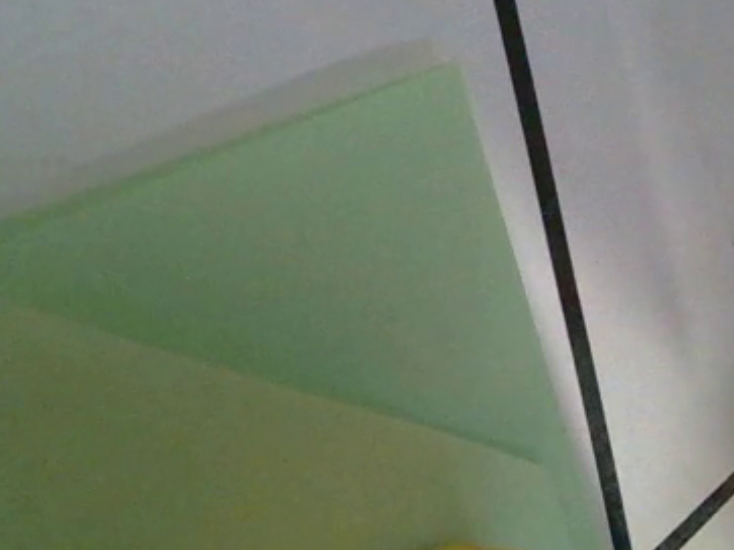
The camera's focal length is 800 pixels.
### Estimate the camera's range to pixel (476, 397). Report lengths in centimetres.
approx. 9.7 centimetres

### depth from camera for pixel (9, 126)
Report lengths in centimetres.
approx. 6.8 centimetres

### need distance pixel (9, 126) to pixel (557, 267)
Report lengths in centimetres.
approx. 6.7 centimetres

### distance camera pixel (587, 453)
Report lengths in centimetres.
approx. 11.0 centimetres

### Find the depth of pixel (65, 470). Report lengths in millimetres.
approx. 69 millimetres

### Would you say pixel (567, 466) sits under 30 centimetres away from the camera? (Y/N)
Y

